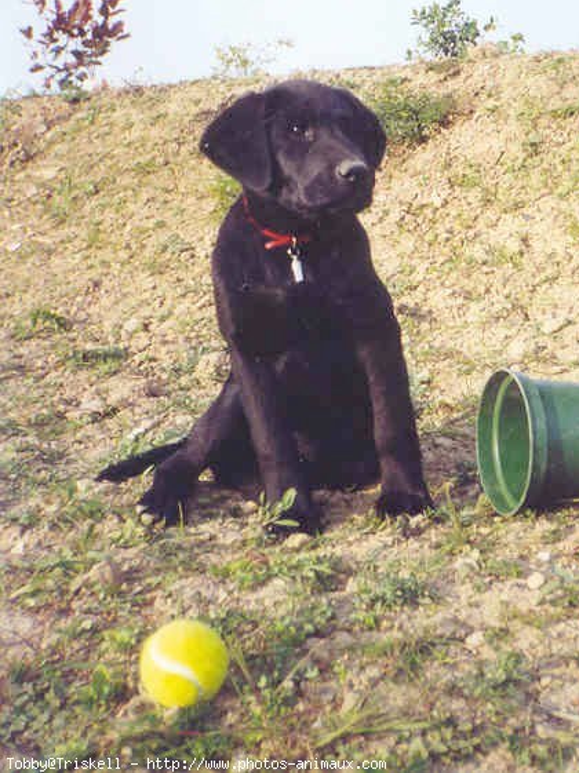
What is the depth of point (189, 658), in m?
1.73
